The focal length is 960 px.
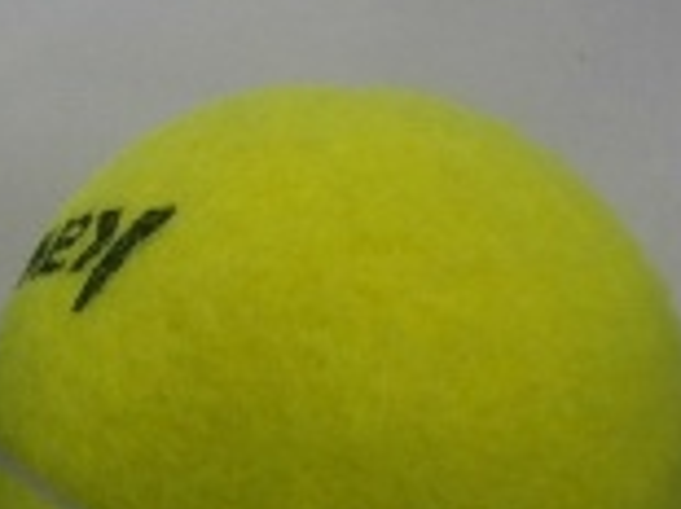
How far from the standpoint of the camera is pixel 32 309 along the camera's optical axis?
0.07 m

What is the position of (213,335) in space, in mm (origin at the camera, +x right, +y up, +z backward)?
(-8, -5, -63)

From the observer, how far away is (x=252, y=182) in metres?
0.07

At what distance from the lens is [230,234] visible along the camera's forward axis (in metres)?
0.07

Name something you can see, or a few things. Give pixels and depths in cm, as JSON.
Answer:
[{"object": "ball", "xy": [340, 436], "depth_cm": 6.0}]

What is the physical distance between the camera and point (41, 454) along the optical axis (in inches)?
2.67

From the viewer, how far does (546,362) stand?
0.213ft

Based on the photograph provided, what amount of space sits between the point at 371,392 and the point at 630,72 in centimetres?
12.4

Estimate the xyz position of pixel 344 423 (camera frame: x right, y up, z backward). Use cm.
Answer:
(0.0, -1.1, -6.0)

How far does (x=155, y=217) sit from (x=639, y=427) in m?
0.04

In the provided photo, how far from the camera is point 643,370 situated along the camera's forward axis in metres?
0.07

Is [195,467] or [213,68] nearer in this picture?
[195,467]

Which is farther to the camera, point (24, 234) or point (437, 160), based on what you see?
point (24, 234)

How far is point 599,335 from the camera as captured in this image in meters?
0.07

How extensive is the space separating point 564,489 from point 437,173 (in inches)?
0.93

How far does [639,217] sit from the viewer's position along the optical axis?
0.519 ft
